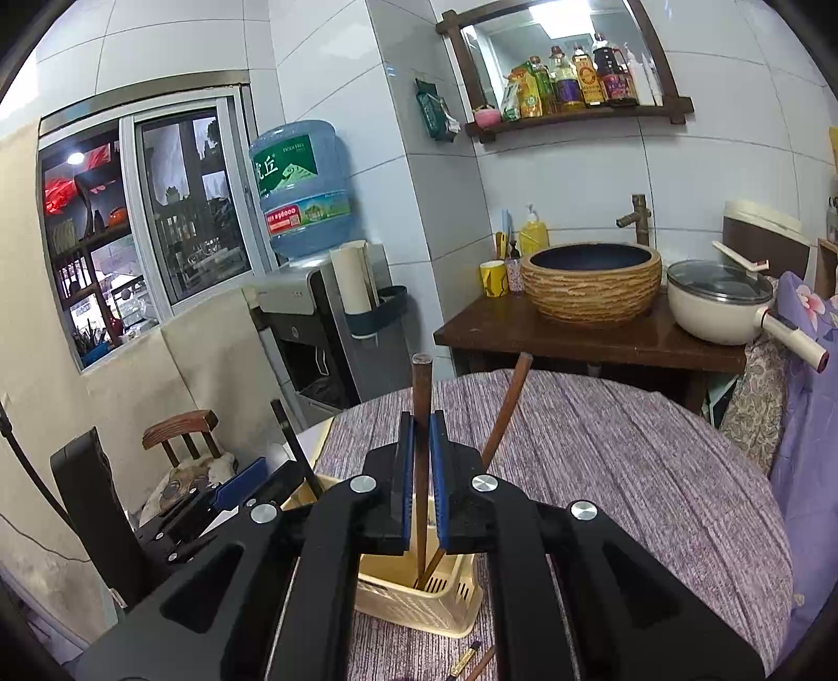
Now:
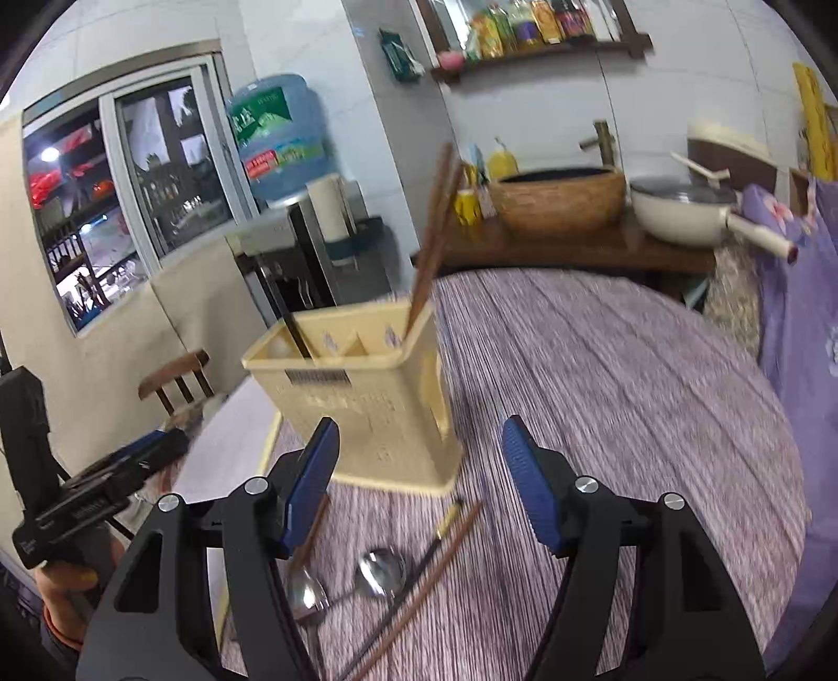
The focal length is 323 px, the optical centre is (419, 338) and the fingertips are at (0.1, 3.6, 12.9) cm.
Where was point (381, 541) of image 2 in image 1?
[399, 673]
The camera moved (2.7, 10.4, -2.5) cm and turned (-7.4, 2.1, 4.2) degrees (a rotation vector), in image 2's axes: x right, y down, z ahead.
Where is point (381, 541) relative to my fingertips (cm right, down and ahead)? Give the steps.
Same point in image 1: (399, 673)
Lens distortion: too large to triangulate
Depth by eye ≈ 22.6 cm
Right of the camera ≈ -3.2 cm
Down from the camera ≈ 16.6 cm
From the fingertips = (right, down, depth) - fingertips = (-3.2, 16.6, 22.6) - (0.1, 3.6, 12.9) = (-3.3, 13.0, 9.7) cm
Between the fingers? no
